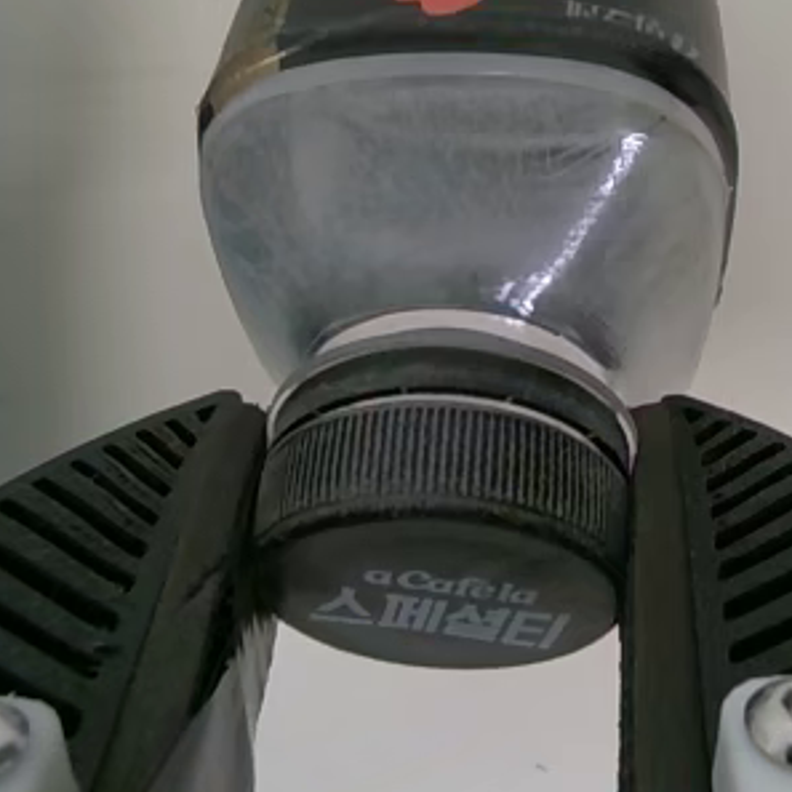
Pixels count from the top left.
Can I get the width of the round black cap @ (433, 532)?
Roughly 3.6 centimeters.
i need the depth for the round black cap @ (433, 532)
About 9.8 centimeters.
